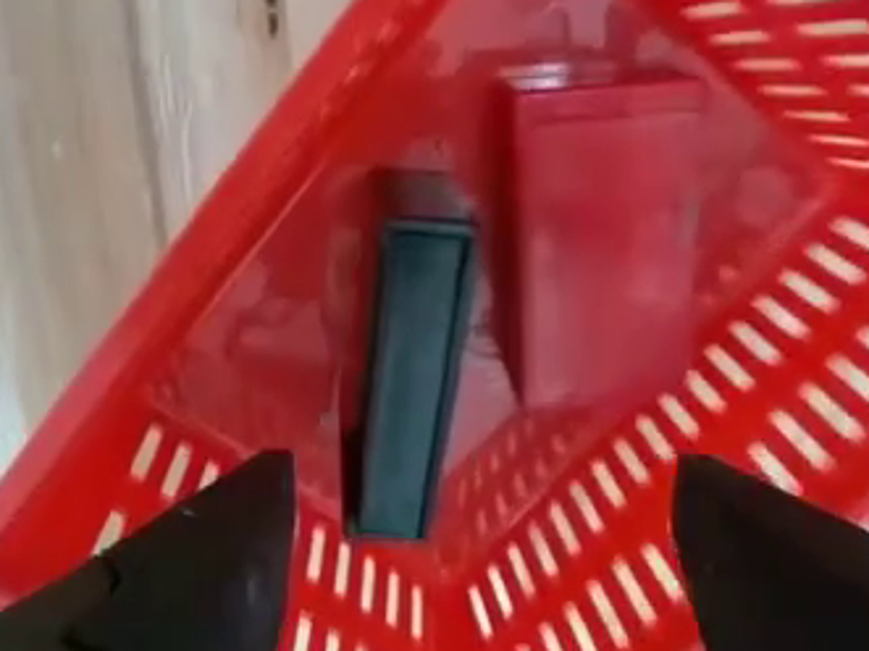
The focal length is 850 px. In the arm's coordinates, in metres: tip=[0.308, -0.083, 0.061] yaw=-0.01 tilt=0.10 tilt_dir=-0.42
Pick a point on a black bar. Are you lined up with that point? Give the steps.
Black bar: pixel (410, 379)
Where the gripper would land: (448, 370)
Offset right in the picture ≈ -0.006 m
Offset up in the picture ≈ -0.001 m
Picture right, in the arm's axes = (cos(yaw), sin(yaw)) = (cos(-0.01), sin(-0.01)) = (1.000, -0.010)
Picture up, in the arm's axes = (-sin(yaw), cos(yaw)) = (0.010, 1.000)
Move = offset right × picture right + offset up × picture up = -0.006 × (1.000, -0.010) + (-0.001) × (0.010, 1.000) = (-0.006, -0.001) m
New position = tip + move = (0.308, -0.083) + (-0.006, -0.001) = (0.302, -0.084) m
Length of the move = √((-0.006)² + (-0.001)²) = 0.006 m
Lined up (within 0.02 m)? 0.006 < 0.02, so yes
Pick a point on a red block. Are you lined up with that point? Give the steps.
Red block: pixel (599, 234)
Where the gripper would land: (448, 370)
Offset right in the picture ≈ 0.030 m
Offset up in the picture ≈ 0.017 m
Picture right, in the arm's axes = (cos(yaw), sin(yaw)) = (cos(-0.01), sin(-0.01)) = (1.000, -0.010)
Picture up, in the arm's axes = (-sin(yaw), cos(yaw)) = (0.010, 1.000)
Move = offset right × picture right + offset up × picture up = 0.030 × (1.000, -0.010) + 0.017 × (0.010, 1.000) = (0.030, 0.017) m
New position = tip + move = (0.308, -0.083) + (0.030, 0.017) = (0.338, -0.066) m
Length of the move = √(0.030² + 0.017²) = 0.034 m
Lined up (within 0.02 m)? 0.034 ≥ 0.02, so no
